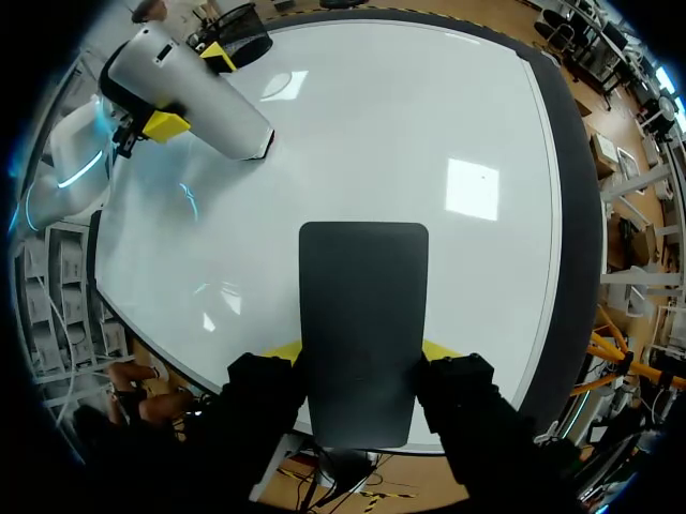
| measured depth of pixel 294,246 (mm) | 205 |
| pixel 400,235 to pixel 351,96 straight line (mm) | 210 |
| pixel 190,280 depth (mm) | 221 |
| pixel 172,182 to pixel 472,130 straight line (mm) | 393 |
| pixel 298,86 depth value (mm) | 214 |
